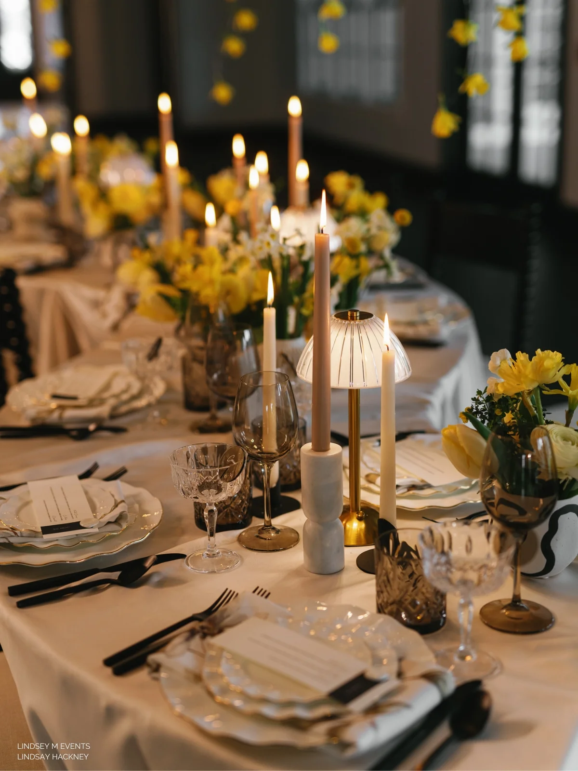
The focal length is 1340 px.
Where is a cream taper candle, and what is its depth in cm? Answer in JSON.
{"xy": [388, 432], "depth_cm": 153.9}
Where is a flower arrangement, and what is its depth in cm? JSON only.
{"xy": [361, 234], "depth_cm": 255.6}
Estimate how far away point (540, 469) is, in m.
1.455
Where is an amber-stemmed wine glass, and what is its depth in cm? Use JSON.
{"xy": [518, 514], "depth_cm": 146.4}
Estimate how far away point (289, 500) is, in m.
1.822
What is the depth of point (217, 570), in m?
1.626
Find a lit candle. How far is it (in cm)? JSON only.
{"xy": [321, 343], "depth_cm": 151.7}
